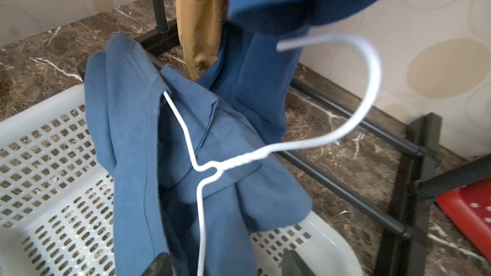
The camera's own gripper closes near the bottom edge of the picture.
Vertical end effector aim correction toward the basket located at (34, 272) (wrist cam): down
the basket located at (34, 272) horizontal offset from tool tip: left 9 in
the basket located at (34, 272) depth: 8 in
